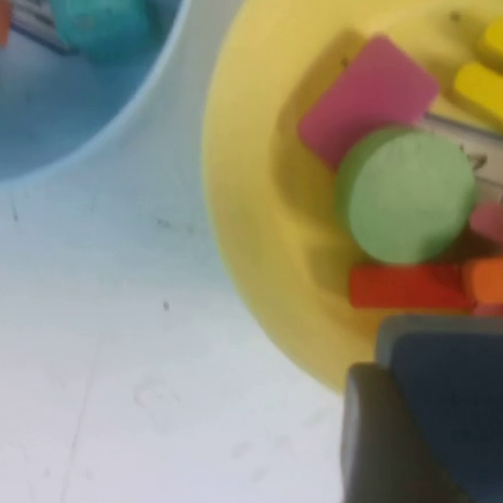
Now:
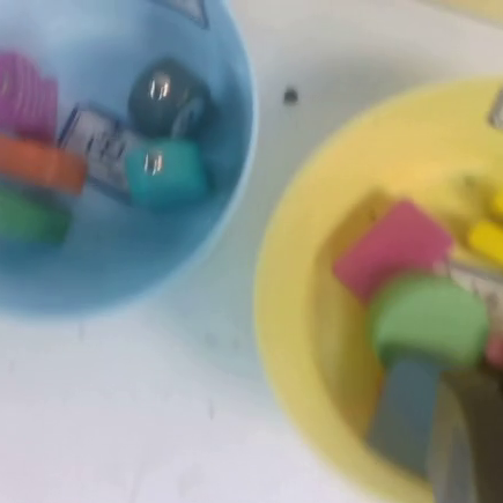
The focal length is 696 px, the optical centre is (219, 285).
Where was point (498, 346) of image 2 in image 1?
[486, 213]
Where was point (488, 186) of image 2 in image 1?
[477, 19]
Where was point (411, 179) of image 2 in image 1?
[389, 18]
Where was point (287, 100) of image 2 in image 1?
out of view
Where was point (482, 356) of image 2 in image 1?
[467, 226]
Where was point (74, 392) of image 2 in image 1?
[11, 276]
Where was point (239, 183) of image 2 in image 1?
[180, 9]
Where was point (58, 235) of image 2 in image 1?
out of view
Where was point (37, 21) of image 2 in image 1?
out of view
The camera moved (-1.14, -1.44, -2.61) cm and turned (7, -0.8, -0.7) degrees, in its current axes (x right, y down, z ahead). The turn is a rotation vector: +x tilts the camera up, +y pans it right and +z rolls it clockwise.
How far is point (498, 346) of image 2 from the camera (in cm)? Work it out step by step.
In image 1: (486, 213)
Lens distortion: small
Without the rotation = (486, 213) rotated by (-7, 0.8, 0.7) degrees = (496, 301)
Disparity in y = 301 − 346 = -45 px
Pixels from centre = 301 − 285 = 16 px
Depth = (focal length × move down − pixels from centre × move ahead) ÷ disparity = (696 × (-1.44) − 16 × (-2.61)) ÷ (-45) = (-1002.24 − (-41.76)) ÷ (-45) = -960.48 ÷ (-45) = 21.3 cm
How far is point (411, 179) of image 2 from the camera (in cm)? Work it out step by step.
In image 1: (389, 18)
Lens distortion: small
Without the rotation = (389, 18) rotated by (-7, 0.8, 0.7) degrees = (395, 113)
Disparity in y = 113 − 179 = -66 px
Pixels from centre = 113 − 285 = -172 px
Depth = (focal length × move down − pixels from centre × move ahead) ÷ disparity = (696 × (-1.44) − (-172) × (-2.61)) ÷ (-66) = (-1002.24 − 448.92) ÷ (-66) = -1451.16 ÷ (-66) = 22.0 cm
